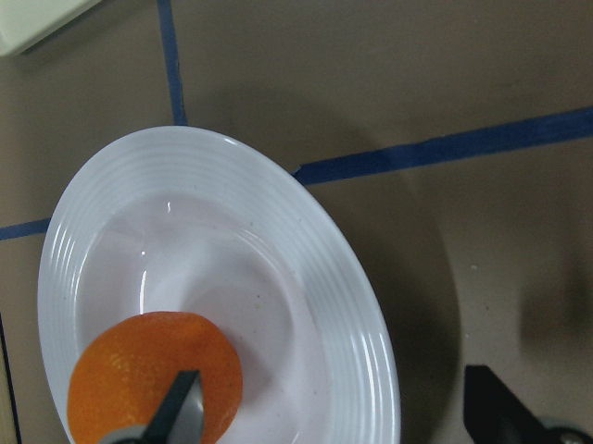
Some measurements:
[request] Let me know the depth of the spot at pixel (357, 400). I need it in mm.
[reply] 164 millimeters
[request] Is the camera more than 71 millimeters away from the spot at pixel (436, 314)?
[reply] yes
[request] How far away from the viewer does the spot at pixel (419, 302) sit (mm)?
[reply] 177 millimeters
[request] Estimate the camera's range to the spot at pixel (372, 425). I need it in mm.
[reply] 160 millimeters
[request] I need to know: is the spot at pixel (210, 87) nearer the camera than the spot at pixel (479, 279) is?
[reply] no
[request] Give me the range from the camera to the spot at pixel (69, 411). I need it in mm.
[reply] 185 millimeters
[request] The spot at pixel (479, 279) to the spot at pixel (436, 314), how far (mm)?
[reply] 22 millimeters
